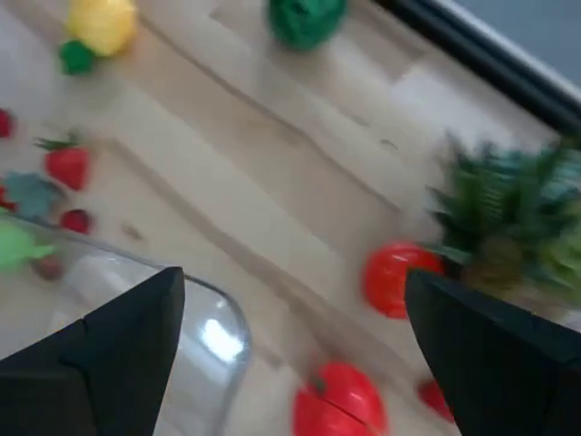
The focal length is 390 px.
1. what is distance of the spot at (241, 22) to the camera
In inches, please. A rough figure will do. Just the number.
13
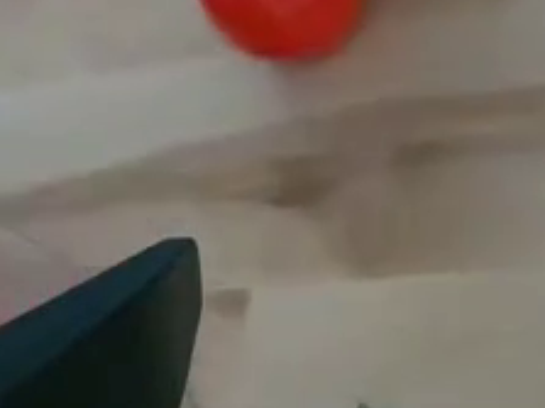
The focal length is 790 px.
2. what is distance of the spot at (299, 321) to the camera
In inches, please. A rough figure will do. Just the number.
11
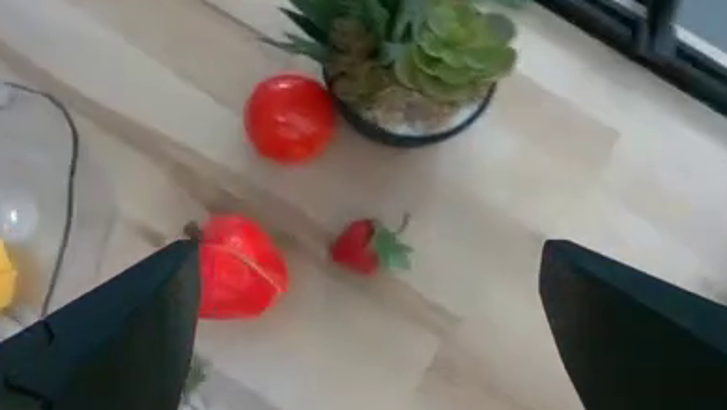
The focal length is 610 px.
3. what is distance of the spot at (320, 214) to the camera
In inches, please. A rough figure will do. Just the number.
15
